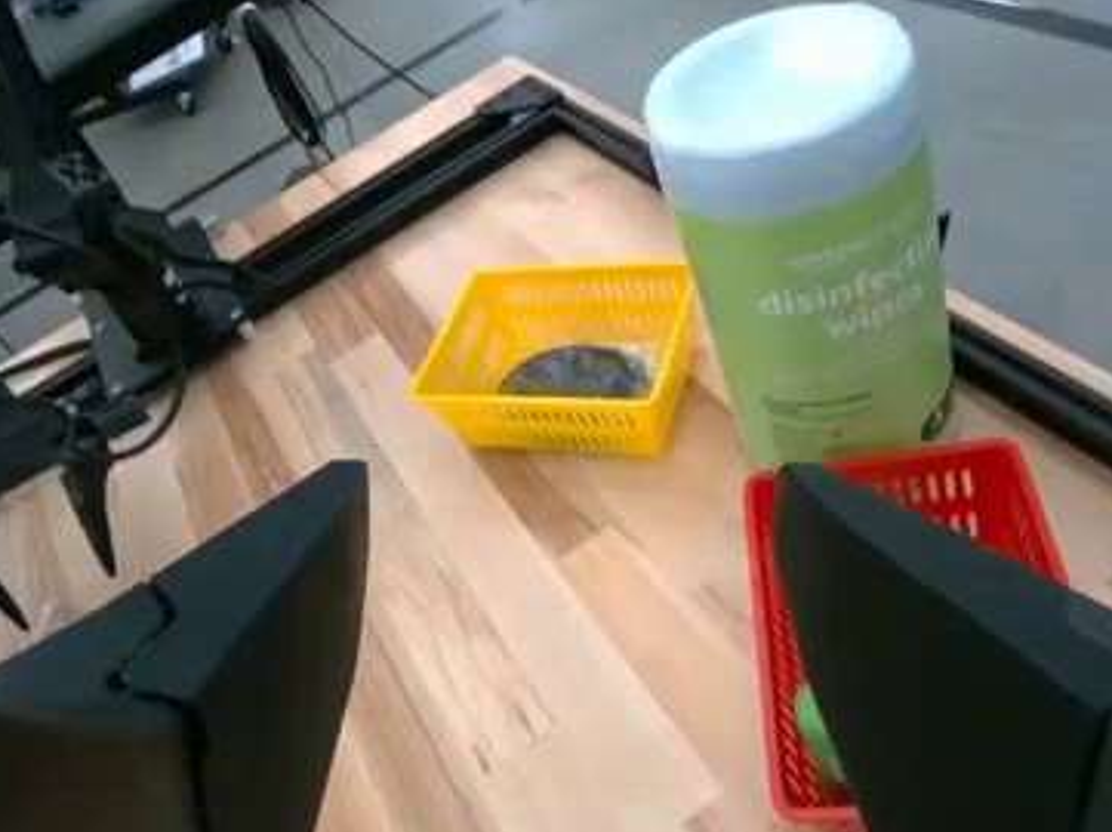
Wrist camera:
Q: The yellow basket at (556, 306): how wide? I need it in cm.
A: 16.0 centimetres
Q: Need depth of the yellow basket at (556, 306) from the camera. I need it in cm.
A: 64.0 centimetres
